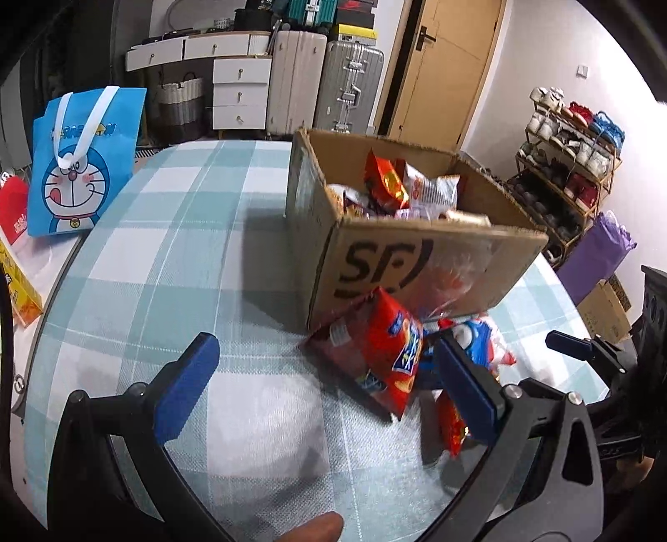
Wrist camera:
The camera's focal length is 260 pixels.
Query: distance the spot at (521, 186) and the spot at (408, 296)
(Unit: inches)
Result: Around 81.7 inches
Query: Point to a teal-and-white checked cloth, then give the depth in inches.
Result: (175, 250), 10.4 inches
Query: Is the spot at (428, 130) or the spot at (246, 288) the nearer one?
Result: The spot at (246, 288)
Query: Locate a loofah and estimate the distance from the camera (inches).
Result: Can't see any loofah
